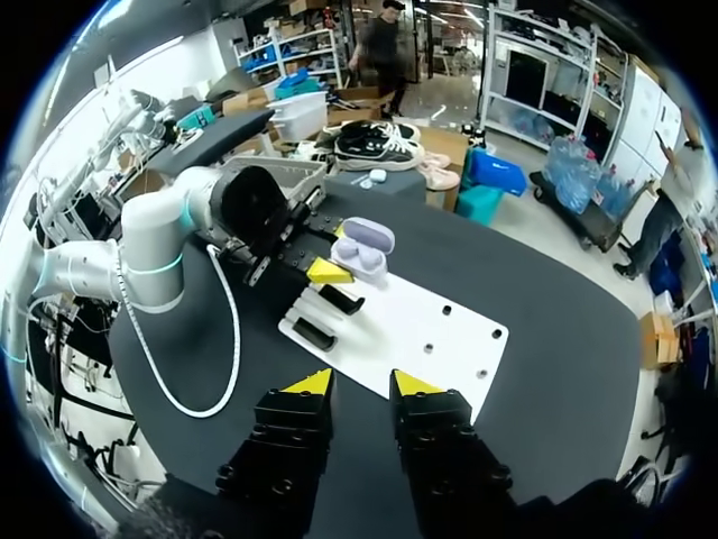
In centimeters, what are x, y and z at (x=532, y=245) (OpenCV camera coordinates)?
(112.9, -24.5, 128.4)

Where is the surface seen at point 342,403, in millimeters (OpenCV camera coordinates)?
(-27, 155, 272)

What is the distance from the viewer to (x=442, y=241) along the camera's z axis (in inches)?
15.40

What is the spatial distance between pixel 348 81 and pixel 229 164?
3220 millimetres

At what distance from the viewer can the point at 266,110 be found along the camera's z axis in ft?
3.546

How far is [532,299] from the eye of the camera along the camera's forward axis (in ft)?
1.034

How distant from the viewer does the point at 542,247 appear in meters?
1.271

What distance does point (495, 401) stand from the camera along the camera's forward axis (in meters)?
0.247

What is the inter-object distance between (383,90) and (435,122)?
2.470 feet

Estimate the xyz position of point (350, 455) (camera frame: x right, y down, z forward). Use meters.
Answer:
(-0.017, 0.214, 0.235)

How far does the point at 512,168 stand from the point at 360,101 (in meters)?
1.947

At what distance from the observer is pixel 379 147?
659mm

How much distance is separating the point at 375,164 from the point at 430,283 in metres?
0.516

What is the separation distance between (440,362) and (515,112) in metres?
3.138

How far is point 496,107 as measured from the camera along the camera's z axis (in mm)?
1961

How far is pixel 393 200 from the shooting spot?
460 mm

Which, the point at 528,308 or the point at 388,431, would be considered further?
the point at 528,308

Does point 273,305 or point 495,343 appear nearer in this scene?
point 495,343

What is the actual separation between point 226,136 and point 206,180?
3.504 ft

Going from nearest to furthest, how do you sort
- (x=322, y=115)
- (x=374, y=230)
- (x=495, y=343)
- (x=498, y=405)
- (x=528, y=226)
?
(x=374, y=230) < (x=498, y=405) < (x=495, y=343) < (x=528, y=226) < (x=322, y=115)

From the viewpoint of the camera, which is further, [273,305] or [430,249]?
[430,249]

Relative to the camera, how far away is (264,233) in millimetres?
231

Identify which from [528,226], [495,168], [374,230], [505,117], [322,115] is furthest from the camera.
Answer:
[505,117]
